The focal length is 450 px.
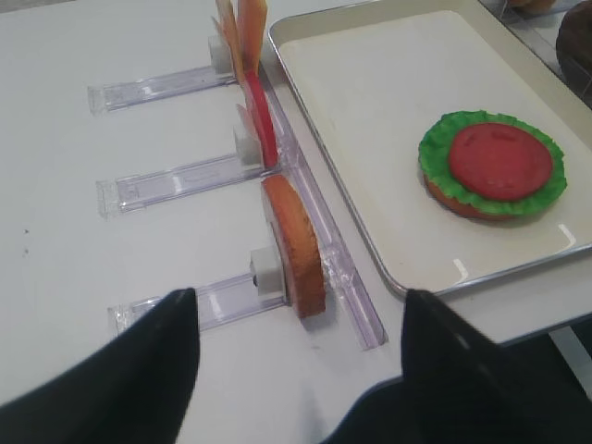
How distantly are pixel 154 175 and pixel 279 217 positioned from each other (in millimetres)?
190

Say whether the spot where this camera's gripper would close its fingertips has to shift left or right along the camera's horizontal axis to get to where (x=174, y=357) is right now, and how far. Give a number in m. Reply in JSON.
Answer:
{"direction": "left", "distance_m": 0.028}

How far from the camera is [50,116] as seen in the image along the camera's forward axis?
463 mm

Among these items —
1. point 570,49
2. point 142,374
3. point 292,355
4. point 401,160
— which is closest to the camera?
point 142,374

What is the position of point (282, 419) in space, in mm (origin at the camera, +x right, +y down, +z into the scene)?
(-9, 139, 291)

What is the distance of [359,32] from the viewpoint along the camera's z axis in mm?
533

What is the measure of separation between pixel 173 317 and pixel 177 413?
2.3 cm

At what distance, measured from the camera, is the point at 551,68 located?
480mm

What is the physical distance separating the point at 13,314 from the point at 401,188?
322mm

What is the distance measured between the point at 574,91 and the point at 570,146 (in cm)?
5.9

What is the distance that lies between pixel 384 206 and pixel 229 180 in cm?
13.9

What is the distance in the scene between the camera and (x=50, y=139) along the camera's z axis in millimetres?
443

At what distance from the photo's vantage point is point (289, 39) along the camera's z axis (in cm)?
52.8

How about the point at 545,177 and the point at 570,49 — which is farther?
the point at 570,49

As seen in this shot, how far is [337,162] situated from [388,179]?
0.165 ft

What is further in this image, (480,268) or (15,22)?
(15,22)

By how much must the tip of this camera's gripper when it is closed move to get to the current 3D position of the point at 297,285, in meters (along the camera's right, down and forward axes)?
(-0.001, 0.022, 0.147)

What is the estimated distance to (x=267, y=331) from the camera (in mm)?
325

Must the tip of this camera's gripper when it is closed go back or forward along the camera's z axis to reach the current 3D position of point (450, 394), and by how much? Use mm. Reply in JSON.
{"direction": "back", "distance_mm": 34}

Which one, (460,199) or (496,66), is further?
(496,66)

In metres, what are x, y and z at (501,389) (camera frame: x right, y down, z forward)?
(0.032, 0.030, 0.072)

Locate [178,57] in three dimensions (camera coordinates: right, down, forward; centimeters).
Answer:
(-13.4, -16.3, 51.6)

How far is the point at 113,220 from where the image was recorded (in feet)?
1.262

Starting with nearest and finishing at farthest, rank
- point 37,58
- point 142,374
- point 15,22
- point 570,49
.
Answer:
1. point 142,374
2. point 570,49
3. point 37,58
4. point 15,22

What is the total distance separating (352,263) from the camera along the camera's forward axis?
355 mm

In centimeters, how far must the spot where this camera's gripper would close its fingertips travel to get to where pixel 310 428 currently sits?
20.3

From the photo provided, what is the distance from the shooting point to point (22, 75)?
504mm
